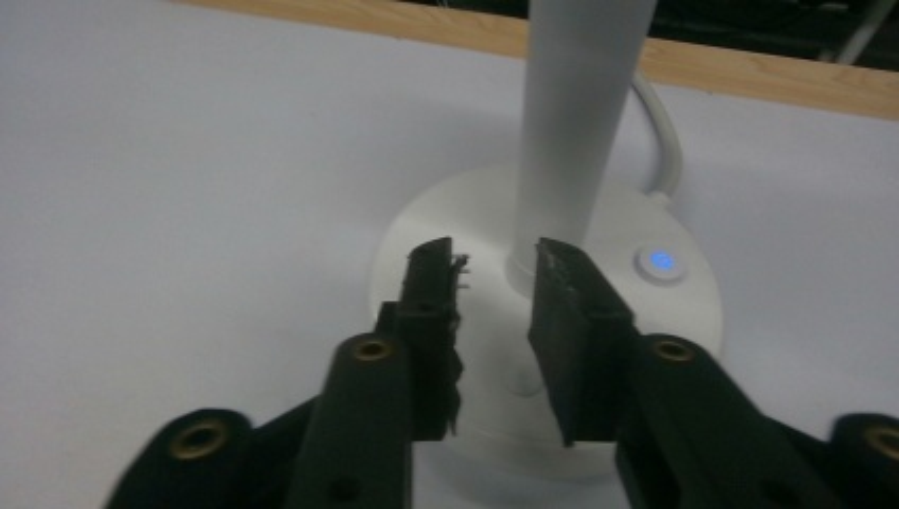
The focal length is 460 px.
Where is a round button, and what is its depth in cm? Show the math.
Location: (660, 264)
Endpoints: (637, 265), (683, 265)
Apparent size = 683 - 637 = 46 px
Real size ~ 1.6 cm
Distance = focal length * real size / apparent size = 460 * 1.6 / 46 = 16.0 cm
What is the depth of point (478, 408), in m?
0.130
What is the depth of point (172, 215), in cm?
21.9
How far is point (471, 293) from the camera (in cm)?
15.2
